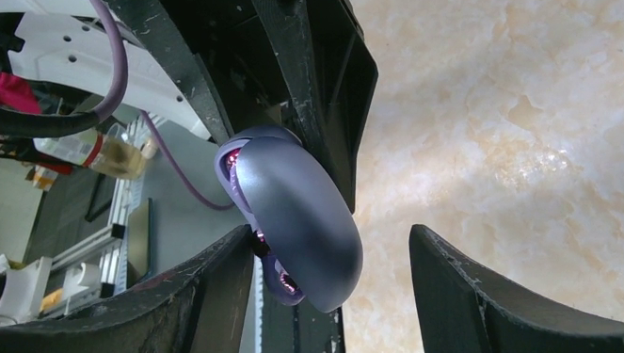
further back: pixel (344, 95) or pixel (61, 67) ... Pixel (61, 67).
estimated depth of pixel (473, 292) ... 8 cm.
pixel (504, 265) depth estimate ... 35 cm.
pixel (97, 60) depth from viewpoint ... 40 cm.
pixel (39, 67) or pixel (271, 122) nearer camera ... Pixel (271, 122).
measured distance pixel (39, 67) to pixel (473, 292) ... 44 cm.
